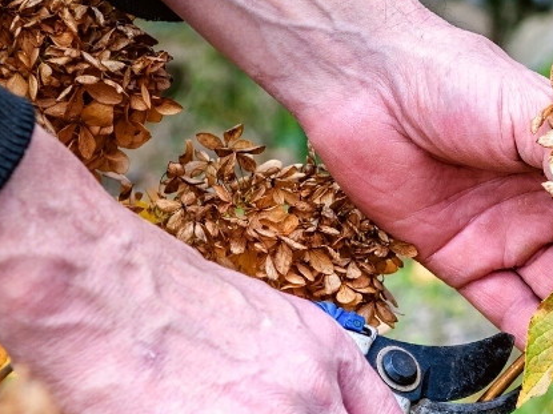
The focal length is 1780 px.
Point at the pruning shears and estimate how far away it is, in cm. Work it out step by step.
Position in the image: (435, 374)
Endpoints: (315, 302), (515, 406)
Span in pixels = sqrt((515 - 315)^2 + (406 - 302)^2) = 225 px
Physical span: about 9.4 cm
Distance from the camera = focal length * physical span / span in pixels = 1780 * 9.4 / 225 = 74.4 cm
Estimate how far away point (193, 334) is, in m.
0.634
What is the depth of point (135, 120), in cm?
74.6
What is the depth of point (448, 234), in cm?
82.9
